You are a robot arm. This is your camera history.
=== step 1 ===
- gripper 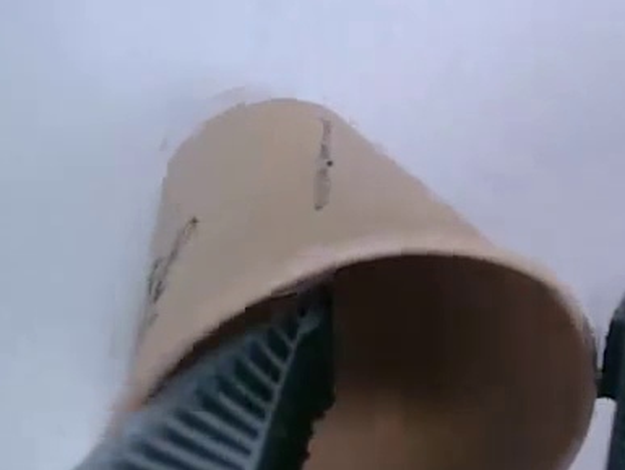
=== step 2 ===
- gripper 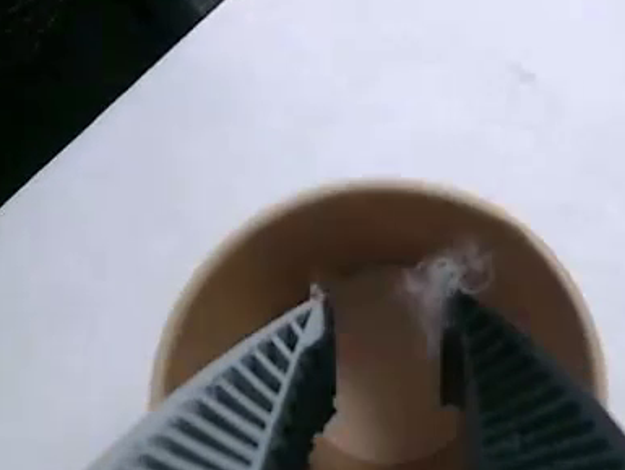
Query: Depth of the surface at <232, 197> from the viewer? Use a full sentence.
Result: The distance between the lens and the surface at <232, 197> is 39.1 centimeters.
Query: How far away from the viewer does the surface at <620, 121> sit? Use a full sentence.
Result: Measured from the camera, the surface at <620, 121> is 34.9 centimeters away.
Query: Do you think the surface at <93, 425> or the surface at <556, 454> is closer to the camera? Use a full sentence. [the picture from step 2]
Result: Comparing how far the surface at <93, 425> and the surface at <556, 454> are from the camera, the nearer is the surface at <556, 454>.
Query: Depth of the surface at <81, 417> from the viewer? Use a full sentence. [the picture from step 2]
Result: Looking through the camera, the surface at <81, 417> is about 37.4 centimeters away.
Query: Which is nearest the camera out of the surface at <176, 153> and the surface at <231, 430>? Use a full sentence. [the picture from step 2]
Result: Of the surface at <176, 153> and the surface at <231, 430>, the camera is closer to the surface at <231, 430>.
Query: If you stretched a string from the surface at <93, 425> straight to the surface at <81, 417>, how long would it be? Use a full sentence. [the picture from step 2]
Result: The actual distance between the surface at <93, 425> and the surface at <81, 417> is close to 0.7 centimeters.
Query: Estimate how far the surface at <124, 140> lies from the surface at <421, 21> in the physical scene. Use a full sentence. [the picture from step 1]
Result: The 3D distance between the surface at <421, 21> and the surface at <124, 140> comes to 8.7 centimeters.
